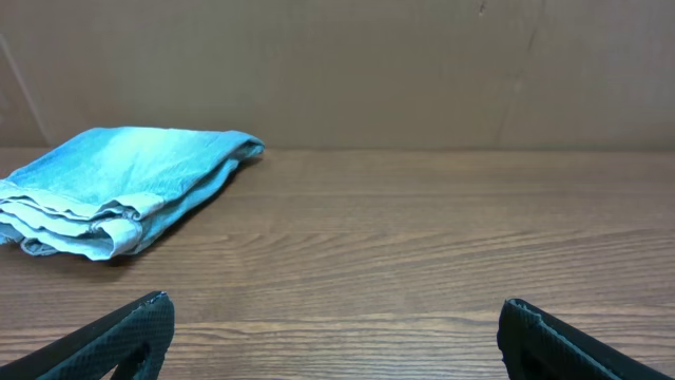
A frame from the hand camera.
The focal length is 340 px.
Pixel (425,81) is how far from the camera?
It's roughly 0.569 metres from the lens.
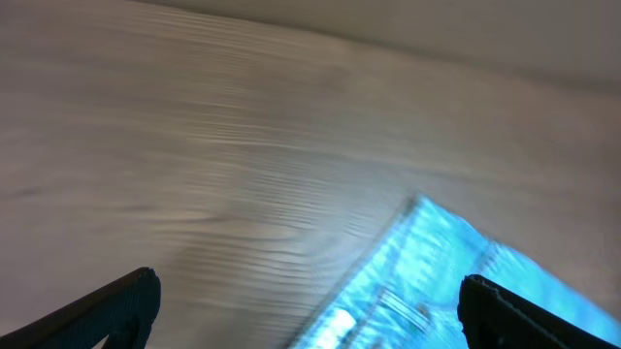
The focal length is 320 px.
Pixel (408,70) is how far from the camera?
It's roughly 0.404 metres from the lens.
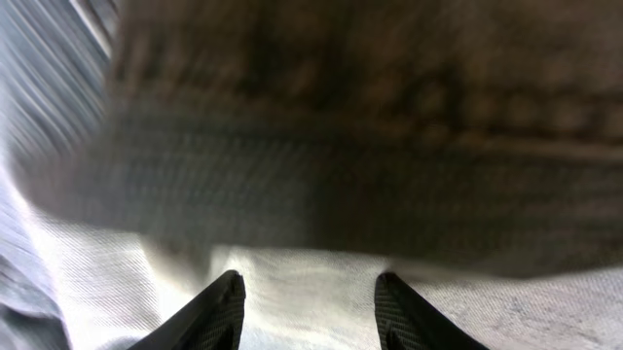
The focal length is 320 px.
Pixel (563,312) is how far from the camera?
It's roughly 0.085 metres from the lens.
